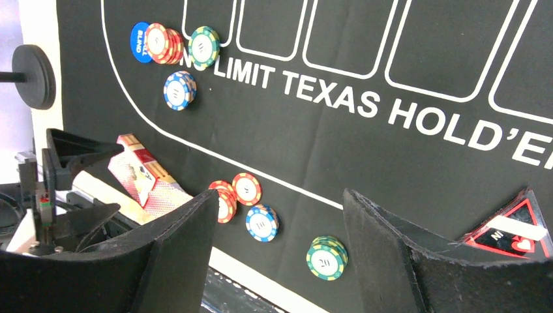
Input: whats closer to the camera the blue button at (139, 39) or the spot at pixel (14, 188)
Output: the spot at pixel (14, 188)
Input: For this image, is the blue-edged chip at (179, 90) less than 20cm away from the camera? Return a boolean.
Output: false
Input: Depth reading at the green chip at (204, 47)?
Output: ~30.5cm
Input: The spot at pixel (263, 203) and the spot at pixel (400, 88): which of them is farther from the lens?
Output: the spot at pixel (263, 203)
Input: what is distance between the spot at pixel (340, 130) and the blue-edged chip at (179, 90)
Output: ~19.2cm
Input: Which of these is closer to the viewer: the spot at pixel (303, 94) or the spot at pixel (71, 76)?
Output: the spot at pixel (303, 94)
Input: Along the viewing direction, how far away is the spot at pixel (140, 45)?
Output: ~36.1cm
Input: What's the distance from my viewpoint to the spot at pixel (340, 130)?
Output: ~27.0cm
